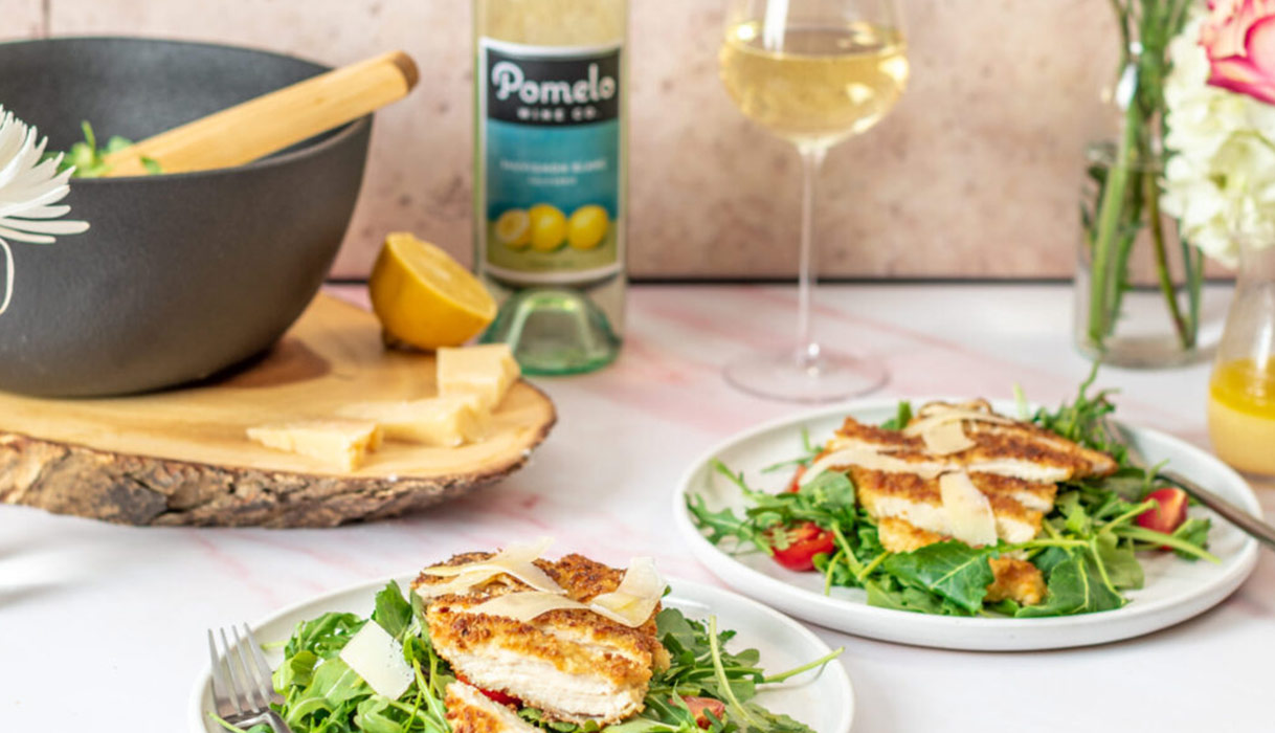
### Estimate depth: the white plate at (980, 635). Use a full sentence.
The white plate at (980, 635) has a depth from the camera of 95.6 cm.

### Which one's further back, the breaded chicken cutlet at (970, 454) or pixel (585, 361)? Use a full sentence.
Of the pair the breaded chicken cutlet at (970, 454) and pixel (585, 361), the one farther out is pixel (585, 361).

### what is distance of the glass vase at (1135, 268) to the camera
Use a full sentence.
The glass vase at (1135, 268) appears at a camera distance of 130.6 cm.

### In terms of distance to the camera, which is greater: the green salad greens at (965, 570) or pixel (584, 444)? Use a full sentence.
Between the green salad greens at (965, 570) and pixel (584, 444), the object deeper in the scene is pixel (584, 444).

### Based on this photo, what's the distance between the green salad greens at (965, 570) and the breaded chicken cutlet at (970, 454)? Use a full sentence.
A string stretched from the green salad greens at (965, 570) to the breaded chicken cutlet at (970, 454) would measure 9.7 cm.

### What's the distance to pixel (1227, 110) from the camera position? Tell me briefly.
Along the camera's viewing axis, pixel (1227, 110) is 114.2 cm out.

